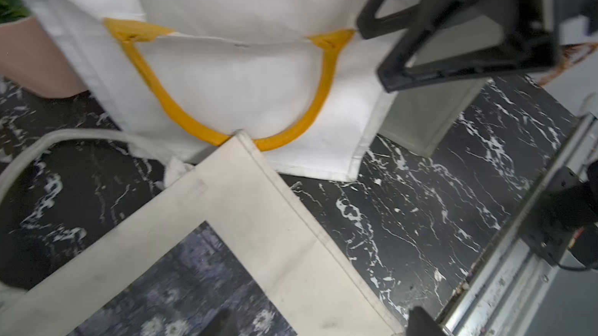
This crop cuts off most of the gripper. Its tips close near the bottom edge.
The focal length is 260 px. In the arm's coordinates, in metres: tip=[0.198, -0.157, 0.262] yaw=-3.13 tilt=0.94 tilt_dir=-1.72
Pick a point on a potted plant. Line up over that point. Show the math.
Potted plant: pixel (25, 54)
Where the gripper would land: (282, 315)
Gap right in the image ≈ -0.306 m
Gap up in the image ≈ 0.249 m
Image right, in the arm's axes = (cos(yaw), sin(yaw)) = (cos(-3.13), sin(-3.13)) = (-1.000, -0.012)
Image up, in the arm's axes = (-sin(yaw), cos(yaw)) = (0.012, -1.000)
Move = gap right × image right + gap up × image up = -0.306 × (-1.000, -0.012) + 0.249 × (0.012, -1.000) = (0.309, -0.245) m
Goal = tip + move = (0.198, -0.157) + (0.309, -0.245) = (0.507, -0.402) m
Length of the move = √(0.309² + (-0.245)²) = 0.394 m
Lined up to begin with (within 0.02 m)? 0.394 ≥ 0.02, so no
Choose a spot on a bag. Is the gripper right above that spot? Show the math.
Bag: pixel (245, 51)
Where the gripper would land: (282, 315)
Gap right in the image ≈ -0.057 m
Gap up in the image ≈ 0.205 m
Image right, in the arm's axes = (cos(yaw), sin(yaw)) = (cos(-3.13), sin(-3.13)) = (-1.000, -0.012)
Image up, in the arm's axes = (-sin(yaw), cos(yaw)) = (0.012, -1.000)
Move = gap right × image right + gap up × image up = -0.057 × (-1.000, -0.012) + 0.205 × (0.012, -1.000) = (0.059, -0.204) m
Goal = tip + move = (0.198, -0.157) + (0.059, -0.204) = (0.257, -0.361) m
Length of the move = √(0.059² + (-0.204)²) = 0.212 m
Lined up (within 0.02 m)? 0.212 ≥ 0.02, so no
